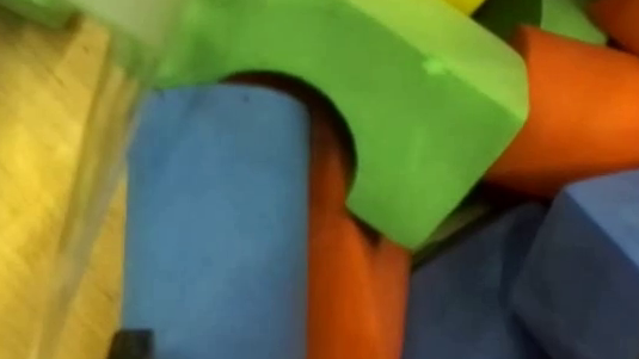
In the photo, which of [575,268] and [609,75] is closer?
[575,268]

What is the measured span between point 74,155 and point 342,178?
0.319ft

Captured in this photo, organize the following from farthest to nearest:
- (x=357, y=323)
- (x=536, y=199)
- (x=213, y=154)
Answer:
(x=536, y=199)
(x=357, y=323)
(x=213, y=154)

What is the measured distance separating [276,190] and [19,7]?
0.111 metres

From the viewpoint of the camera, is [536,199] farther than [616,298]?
Yes

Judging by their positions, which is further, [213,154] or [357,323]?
[357,323]

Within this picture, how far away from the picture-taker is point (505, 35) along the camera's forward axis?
228 millimetres

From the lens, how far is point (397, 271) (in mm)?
206

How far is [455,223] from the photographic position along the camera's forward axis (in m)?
0.228

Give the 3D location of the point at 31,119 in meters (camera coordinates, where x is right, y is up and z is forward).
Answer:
(-0.085, 0.018, 0.254)

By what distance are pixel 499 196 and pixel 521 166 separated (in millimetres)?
15

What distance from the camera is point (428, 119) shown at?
18.6cm

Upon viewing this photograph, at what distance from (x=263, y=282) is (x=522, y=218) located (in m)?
0.080

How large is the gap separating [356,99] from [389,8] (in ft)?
0.063

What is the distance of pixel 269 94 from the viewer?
0.179m

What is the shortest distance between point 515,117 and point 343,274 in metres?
0.049

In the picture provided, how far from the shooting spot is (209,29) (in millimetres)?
182

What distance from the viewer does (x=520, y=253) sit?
0.726 ft

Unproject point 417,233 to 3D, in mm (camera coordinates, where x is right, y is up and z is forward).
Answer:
(21, -12, 195)

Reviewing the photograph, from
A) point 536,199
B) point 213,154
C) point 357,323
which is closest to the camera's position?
point 213,154

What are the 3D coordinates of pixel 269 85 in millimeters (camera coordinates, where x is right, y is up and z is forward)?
(-11, 20, 187)

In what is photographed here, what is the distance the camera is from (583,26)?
0.229 metres

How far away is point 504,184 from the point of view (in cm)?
22.4
